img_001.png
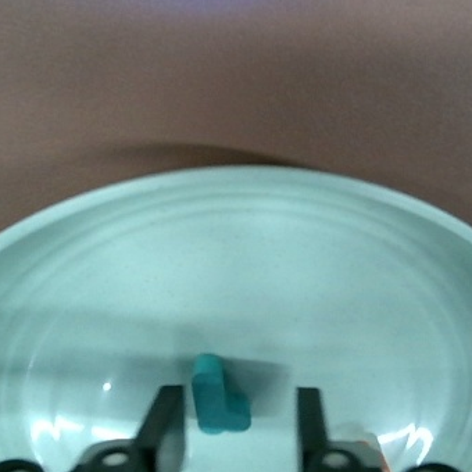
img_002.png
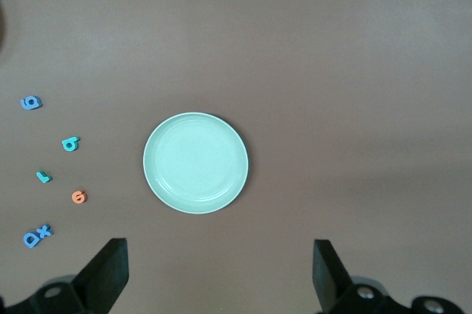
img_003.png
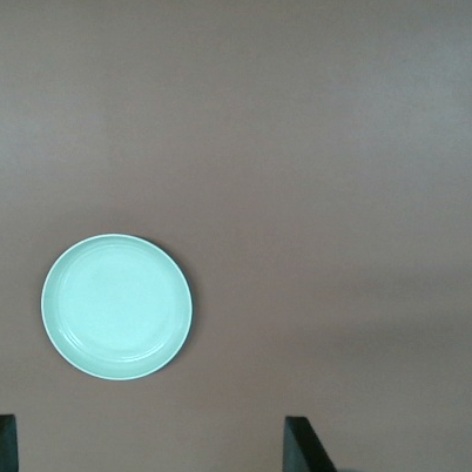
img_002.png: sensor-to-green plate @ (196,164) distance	613mm
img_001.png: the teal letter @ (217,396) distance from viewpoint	158mm
